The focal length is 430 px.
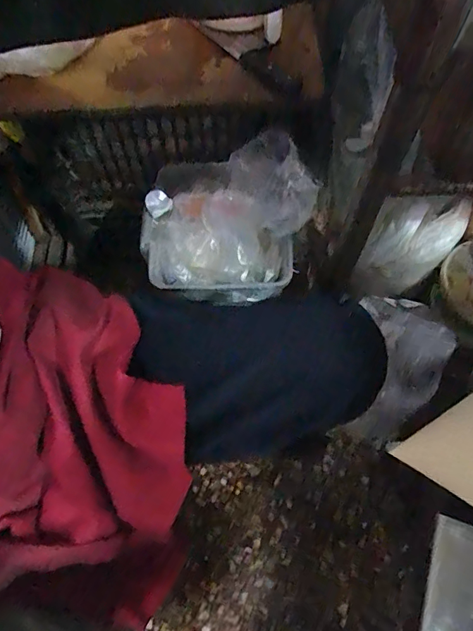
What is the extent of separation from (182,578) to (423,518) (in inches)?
17.36

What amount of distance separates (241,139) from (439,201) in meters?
0.411

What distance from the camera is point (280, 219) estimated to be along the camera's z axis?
65.6cm

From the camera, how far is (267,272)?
0.667 meters

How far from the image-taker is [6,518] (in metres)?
0.403

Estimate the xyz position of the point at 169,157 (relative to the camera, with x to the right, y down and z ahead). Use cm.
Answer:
(-11.5, -27.0, 74.0)

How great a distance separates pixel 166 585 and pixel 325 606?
0.422 meters

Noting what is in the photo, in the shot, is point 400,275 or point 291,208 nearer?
point 291,208

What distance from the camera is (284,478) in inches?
32.86

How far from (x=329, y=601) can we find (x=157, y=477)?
539 mm

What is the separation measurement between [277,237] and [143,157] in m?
0.285

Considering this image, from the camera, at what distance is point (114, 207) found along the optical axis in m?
0.827

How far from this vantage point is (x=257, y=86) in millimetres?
631

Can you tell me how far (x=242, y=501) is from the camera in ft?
2.690

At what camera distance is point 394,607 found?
2.423 ft

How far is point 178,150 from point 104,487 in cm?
53.9

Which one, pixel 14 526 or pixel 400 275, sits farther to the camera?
pixel 400 275

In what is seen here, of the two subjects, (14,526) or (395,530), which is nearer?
(14,526)

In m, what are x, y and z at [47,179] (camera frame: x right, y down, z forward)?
(-0.345, -0.249, 0.792)

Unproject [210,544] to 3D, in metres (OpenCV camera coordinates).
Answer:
(-0.047, 0.419, 0.795)

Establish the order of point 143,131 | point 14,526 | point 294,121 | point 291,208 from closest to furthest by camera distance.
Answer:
point 14,526 → point 291,208 → point 143,131 → point 294,121

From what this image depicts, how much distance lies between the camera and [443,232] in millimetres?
776

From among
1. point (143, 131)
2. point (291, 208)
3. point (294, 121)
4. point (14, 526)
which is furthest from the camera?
point (294, 121)
